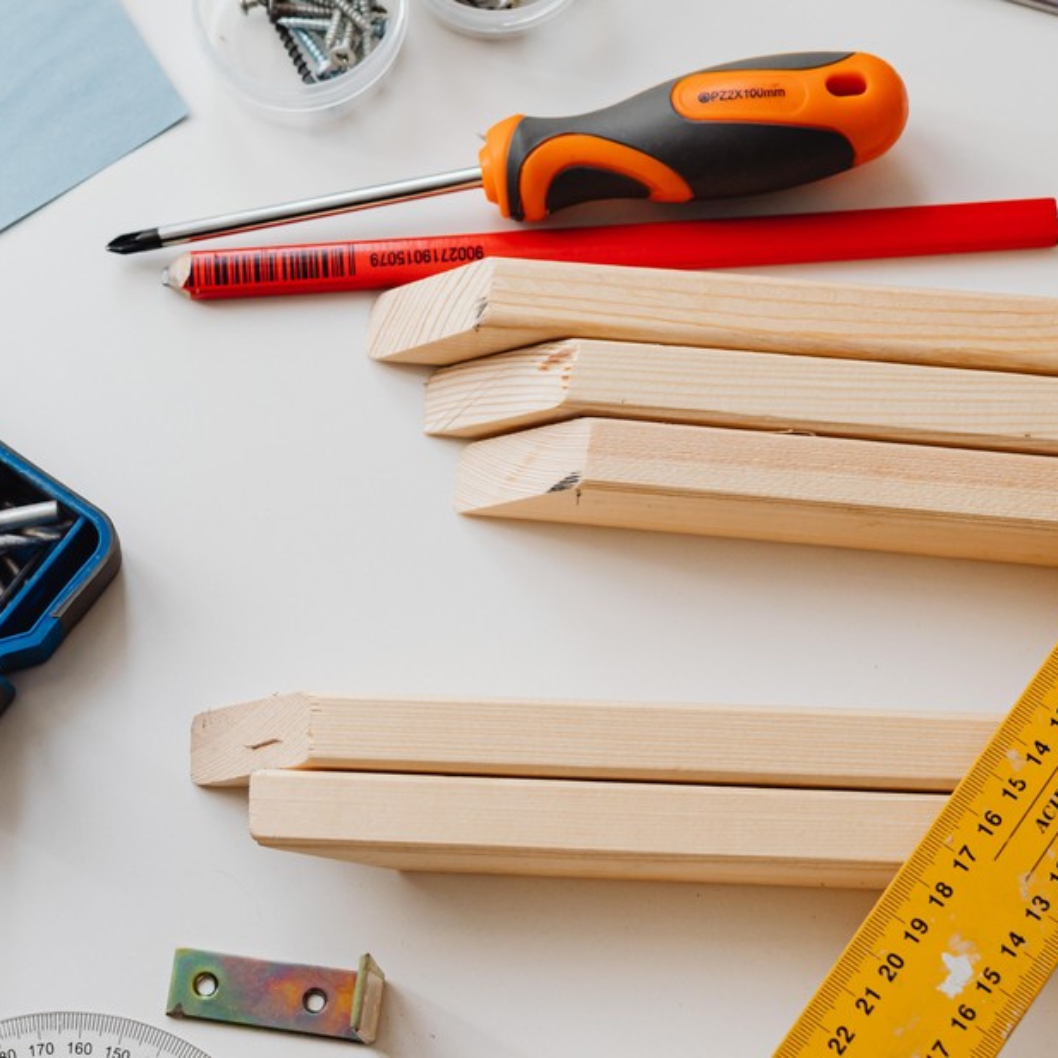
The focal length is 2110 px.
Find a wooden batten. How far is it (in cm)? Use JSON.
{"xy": [814, 401], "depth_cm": 50.4}
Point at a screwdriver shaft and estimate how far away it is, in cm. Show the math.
Position in the image: (294, 212)
Opposite edges: (109, 244), (480, 174)
Size in pixels = √((480 - 109)² + (244 - 174)²) = 378 px
Physical size ≈ 9.8 cm
Depth = focal length × physical size / size in pixels = 2110 × 9.8 / 378 = 54.7 cm
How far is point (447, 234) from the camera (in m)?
0.552
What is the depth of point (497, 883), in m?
0.524
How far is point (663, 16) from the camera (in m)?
0.562
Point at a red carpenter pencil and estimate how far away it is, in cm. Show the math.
Position in the image: (631, 248)
Opposite edges: (167, 273), (1057, 224)
Size in pixels = √((1057 - 167)² + (273 - 224)²) = 891 px
Physical size ≈ 22.9 cm
Depth = focal length × physical size / size in pixels = 2110 × 22.9 / 891 = 54.2 cm
